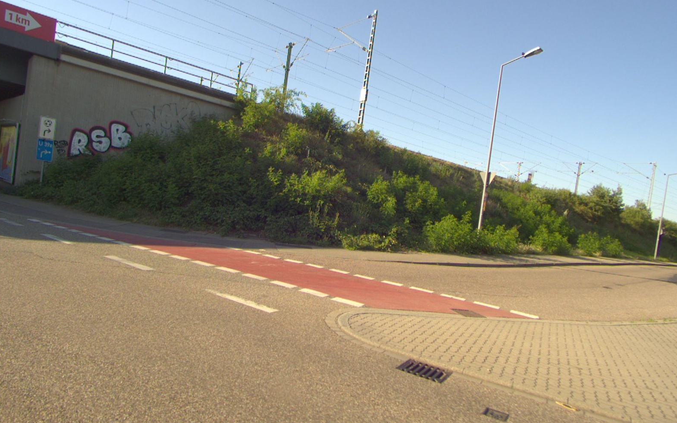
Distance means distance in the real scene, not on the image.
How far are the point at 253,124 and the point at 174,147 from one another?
4903 millimetres

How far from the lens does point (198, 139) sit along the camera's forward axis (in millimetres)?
19950

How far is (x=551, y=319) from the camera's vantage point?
851 cm

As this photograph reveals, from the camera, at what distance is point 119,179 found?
51.4ft

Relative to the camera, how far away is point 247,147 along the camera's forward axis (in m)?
20.4

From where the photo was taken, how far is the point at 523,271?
16252mm

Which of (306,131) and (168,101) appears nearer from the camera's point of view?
(168,101)

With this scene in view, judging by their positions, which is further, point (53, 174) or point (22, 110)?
point (22, 110)

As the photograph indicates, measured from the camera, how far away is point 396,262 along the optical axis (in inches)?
542

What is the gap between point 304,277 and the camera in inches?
351

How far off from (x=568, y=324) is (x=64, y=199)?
1744cm

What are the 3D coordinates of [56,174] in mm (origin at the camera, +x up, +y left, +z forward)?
(1513, 12200, 17839)

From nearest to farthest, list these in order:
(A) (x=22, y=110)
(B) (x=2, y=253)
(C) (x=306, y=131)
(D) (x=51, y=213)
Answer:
(B) (x=2, y=253) < (D) (x=51, y=213) < (A) (x=22, y=110) < (C) (x=306, y=131)

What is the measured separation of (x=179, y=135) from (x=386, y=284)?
1609cm

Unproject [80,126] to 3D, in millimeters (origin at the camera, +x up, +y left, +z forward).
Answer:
(3882, 12308, 19759)

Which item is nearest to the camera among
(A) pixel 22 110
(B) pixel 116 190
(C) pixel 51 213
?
(C) pixel 51 213

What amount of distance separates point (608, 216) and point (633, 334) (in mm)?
48769

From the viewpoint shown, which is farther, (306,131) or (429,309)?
(306,131)

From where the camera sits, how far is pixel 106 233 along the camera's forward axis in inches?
460

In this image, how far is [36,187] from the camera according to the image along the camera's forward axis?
17199 millimetres

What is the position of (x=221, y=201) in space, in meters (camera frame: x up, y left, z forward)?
(0.39, 4.54, 16.19)

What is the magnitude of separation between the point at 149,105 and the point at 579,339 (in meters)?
21.4

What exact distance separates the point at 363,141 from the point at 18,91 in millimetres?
19877
